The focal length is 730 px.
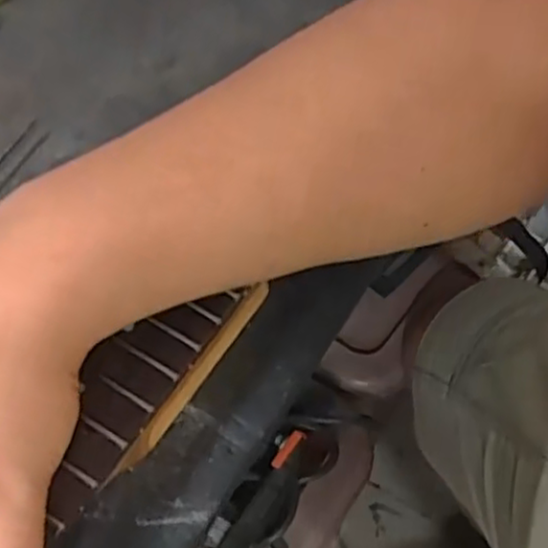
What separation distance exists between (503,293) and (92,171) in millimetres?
414

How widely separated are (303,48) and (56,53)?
0.182 meters

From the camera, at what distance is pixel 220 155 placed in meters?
0.269

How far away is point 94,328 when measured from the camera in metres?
0.261

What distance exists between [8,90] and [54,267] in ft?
0.646

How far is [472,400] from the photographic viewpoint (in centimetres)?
54.1

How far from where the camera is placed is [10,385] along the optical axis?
244mm

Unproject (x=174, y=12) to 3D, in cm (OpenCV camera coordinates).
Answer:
(-5.5, -14.4, 42.0)

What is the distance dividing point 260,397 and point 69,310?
0.098m

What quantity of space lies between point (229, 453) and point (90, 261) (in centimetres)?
10.6

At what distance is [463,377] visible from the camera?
55.4 centimetres

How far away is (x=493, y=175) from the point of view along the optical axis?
0.969 feet

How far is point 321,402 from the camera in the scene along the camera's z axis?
69.2 cm

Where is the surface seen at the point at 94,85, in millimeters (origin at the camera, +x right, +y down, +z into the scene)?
(-97, -101, 406)

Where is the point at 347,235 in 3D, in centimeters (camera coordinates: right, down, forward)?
(3.0, -1.5, 29.7)

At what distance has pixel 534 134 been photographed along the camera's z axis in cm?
29.4

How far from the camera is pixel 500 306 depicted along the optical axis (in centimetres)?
57.9
